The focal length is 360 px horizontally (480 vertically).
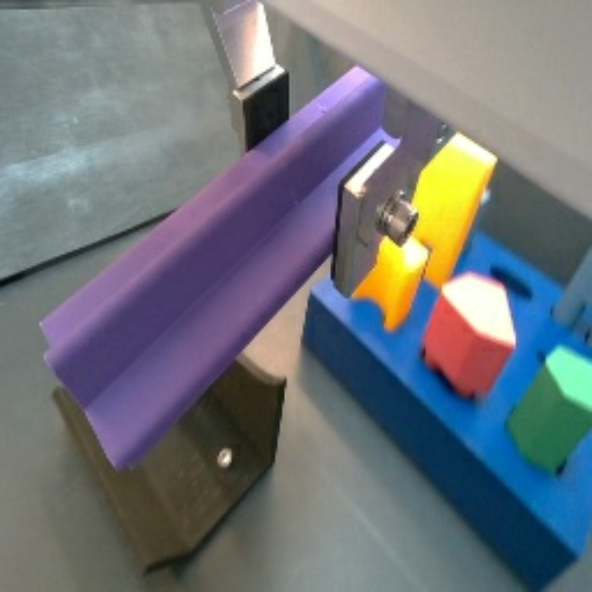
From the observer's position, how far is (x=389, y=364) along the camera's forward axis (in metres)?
0.284

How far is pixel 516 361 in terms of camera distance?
30.5cm

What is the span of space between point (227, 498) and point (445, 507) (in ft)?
0.539

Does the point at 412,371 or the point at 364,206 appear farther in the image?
the point at 412,371

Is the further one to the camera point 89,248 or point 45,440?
point 89,248

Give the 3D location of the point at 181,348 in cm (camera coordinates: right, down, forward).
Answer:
(-3.6, 1.3, 12.0)

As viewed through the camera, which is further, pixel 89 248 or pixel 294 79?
pixel 294 79

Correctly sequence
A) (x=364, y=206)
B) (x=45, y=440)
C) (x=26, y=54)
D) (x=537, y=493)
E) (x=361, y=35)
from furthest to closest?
(x=26, y=54), (x=45, y=440), (x=537, y=493), (x=364, y=206), (x=361, y=35)

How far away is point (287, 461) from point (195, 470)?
0.070m

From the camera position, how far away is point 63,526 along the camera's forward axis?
23.2cm

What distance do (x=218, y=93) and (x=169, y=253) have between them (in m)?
0.448

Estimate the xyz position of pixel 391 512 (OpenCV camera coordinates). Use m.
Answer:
(0.076, 0.120, 0.266)

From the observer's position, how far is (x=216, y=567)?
229 millimetres

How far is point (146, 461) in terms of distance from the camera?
25.6 centimetres

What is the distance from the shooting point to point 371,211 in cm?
12.5

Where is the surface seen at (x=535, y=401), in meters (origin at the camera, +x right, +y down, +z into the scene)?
(0.165, 0.053, 0.240)

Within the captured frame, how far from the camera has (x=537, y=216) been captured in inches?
18.70

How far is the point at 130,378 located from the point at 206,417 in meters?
0.176

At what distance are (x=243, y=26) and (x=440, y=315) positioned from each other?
0.206 metres

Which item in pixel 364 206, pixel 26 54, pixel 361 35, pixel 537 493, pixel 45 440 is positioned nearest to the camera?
pixel 361 35

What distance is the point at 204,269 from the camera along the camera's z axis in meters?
0.127

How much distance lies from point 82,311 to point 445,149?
0.299 m

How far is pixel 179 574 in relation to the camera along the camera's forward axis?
8.82 inches
